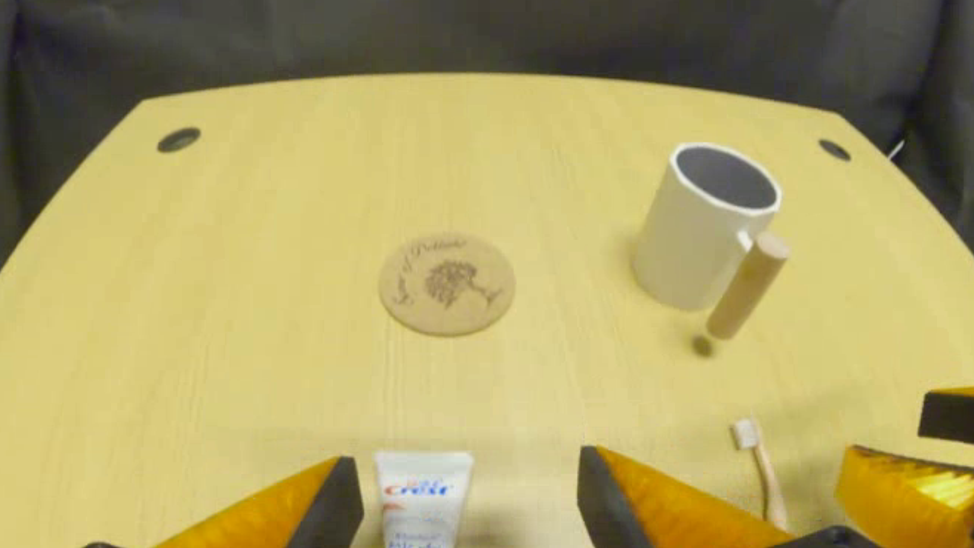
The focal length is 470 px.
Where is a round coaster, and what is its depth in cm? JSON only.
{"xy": [449, 273], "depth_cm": 33.9}
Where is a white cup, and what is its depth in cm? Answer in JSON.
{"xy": [733, 209], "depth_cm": 24.6}
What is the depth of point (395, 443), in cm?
24.0
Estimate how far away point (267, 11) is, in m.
0.636
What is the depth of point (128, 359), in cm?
26.3
